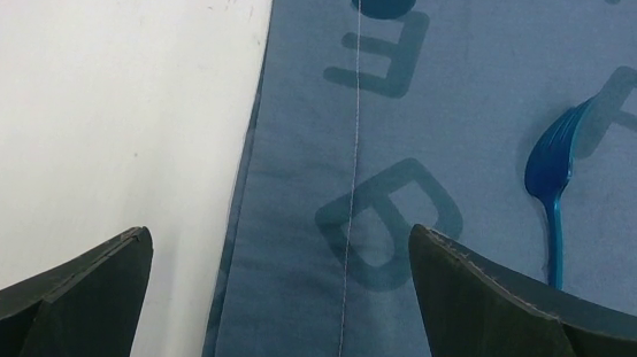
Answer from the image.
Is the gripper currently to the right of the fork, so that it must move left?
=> No.
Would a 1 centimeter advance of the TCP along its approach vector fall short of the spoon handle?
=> Yes.
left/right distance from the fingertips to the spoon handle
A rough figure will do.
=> Right 11 centimeters.
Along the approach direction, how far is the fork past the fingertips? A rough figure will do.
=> 5 centimeters.
